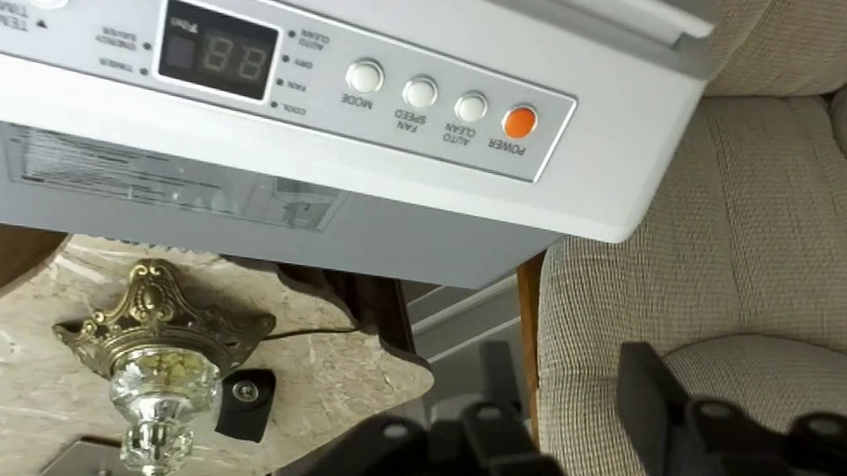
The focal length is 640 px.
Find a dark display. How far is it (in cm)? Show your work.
Position in the image: (218, 48)
Opposite edges: (205, 86), (224, 15)
Size in pixels = √((224 − 205)² + (86 − 15)²) = 73 px
Physical size ≈ 2.8 cm
Depth = focal length × physical size ÷ size in pixels = 640 × 2.8 ÷ 73 = 24.5 cm
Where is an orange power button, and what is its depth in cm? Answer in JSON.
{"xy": [522, 115], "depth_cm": 29.9}
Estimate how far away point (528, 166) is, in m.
0.32
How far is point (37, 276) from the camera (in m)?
0.67
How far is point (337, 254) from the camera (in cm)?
40.5
